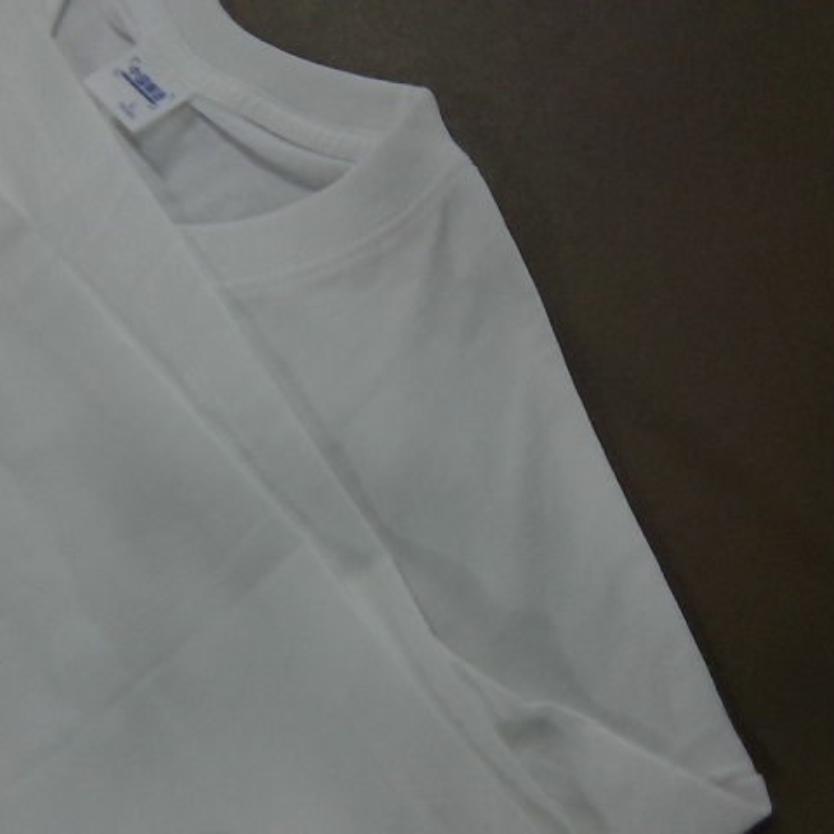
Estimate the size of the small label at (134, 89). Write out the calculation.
Real size ≈ 2.5 cm
Opposite edges: (107, 108), (169, 66)
Size in the image = √((169 − 107)² + (108 − 66)²) = 75 px
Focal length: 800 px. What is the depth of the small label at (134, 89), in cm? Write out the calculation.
Depth = focal length × real size / size in the image = 800 × 2.5 / 75 = 26.7 cm
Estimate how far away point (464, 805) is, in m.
0.201
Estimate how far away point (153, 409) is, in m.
0.242
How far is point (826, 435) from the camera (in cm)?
19.9
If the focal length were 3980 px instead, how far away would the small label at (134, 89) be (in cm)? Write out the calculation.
Depth = focal length × real size / size in the image = 3980 × 2.5 / 75 = 132.7 cm
